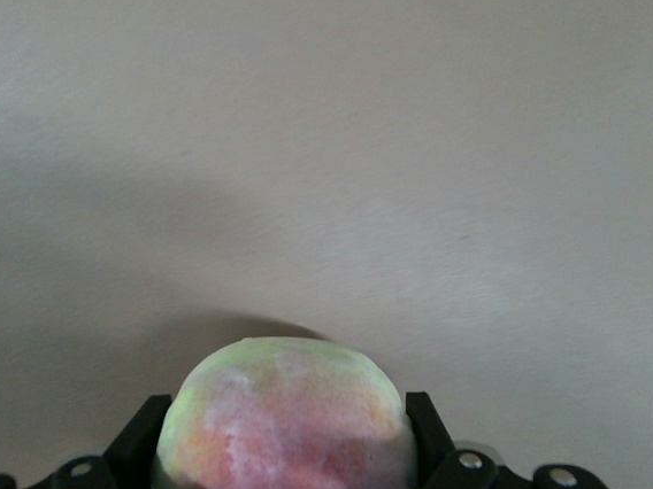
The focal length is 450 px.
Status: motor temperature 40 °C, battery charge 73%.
**Depth estimate for the spot at pixel (645, 315), please. (in millimetres) Roughly is fine.**
195 millimetres

**I'd like the distance from the camera to the spot at pixel (232, 296). (in millimetres) Roughly is fine.**
163 millimetres

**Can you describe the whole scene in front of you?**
A rounded, fruit-like object with mottled green, yellow and pinkish-red skin sits at the bottom of the view, between two black gripper fingers. Behind it is a plain, greyish-beige surface with soft shadows on the left. Nothing else is in view.

**Give me the range from the camera to the spot at pixel (178, 24). (in millimetres) Roughly is fine.**
157 millimetres

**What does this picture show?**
It shows a green and reddish-pink fruit-like object between two black gripper fingers, against a plain greyish surface.

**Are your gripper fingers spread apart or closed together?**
Spread apart, around an object

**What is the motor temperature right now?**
The motor temperature is 40 °C.

**I'd like the distance from the camera to the yellowish-pink peach at pixel (287, 427). (in millimetres) Roughly is fine.**
117 millimetres

